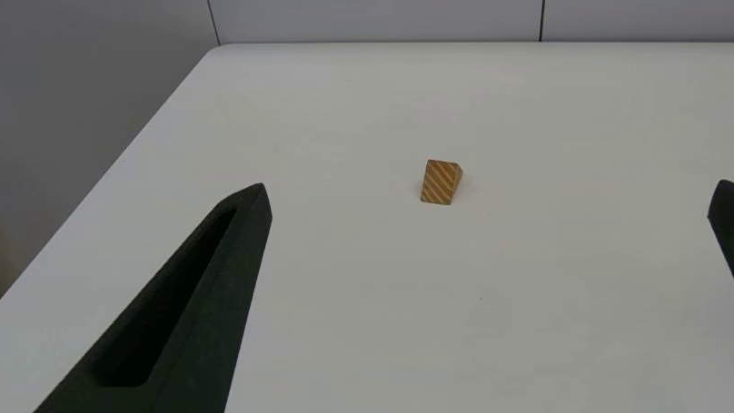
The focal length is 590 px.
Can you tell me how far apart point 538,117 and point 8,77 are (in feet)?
2.266

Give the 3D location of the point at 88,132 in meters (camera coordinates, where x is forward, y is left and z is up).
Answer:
(0.876, 0.379, 0.102)

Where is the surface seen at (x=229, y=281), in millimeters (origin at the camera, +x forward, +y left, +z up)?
(97, 21, -12)

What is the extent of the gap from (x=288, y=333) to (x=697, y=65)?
542mm

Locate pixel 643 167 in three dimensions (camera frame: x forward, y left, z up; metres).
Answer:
(0.476, -0.237, 0.034)

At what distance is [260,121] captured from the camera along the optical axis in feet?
1.953

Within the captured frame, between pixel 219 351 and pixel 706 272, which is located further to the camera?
pixel 706 272

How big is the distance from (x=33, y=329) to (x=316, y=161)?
0.789ft

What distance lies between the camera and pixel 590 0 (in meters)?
0.667

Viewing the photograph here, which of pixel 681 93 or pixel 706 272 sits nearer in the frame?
pixel 706 272

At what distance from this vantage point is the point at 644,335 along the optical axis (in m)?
0.338

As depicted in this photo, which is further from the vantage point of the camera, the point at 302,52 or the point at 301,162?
the point at 302,52

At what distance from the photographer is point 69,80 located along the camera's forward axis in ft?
2.714

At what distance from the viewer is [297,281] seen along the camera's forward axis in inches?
16.08

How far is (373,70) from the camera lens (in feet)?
2.197

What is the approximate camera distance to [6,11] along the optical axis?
2.551 ft

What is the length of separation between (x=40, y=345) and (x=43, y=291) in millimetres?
50

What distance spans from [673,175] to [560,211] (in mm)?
114

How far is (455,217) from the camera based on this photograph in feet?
1.463

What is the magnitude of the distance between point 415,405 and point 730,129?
0.412 metres

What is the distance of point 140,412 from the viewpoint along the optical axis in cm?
7.0

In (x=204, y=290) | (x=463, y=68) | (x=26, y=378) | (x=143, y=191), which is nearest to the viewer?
(x=204, y=290)

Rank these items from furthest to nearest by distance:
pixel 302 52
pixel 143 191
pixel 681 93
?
pixel 302 52
pixel 681 93
pixel 143 191
